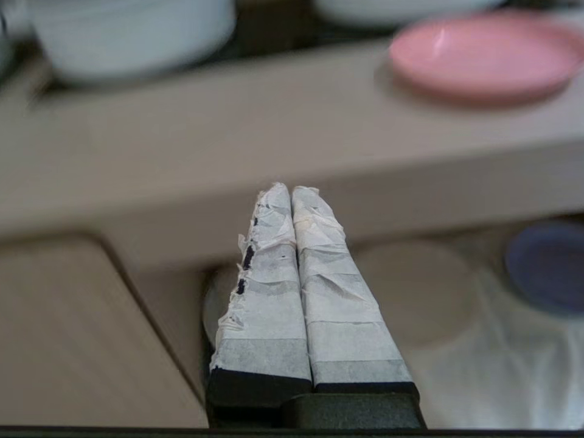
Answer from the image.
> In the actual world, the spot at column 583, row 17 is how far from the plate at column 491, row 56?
16.4 centimetres
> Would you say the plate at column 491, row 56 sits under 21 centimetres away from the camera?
no
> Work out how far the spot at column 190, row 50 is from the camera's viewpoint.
55.5 centimetres
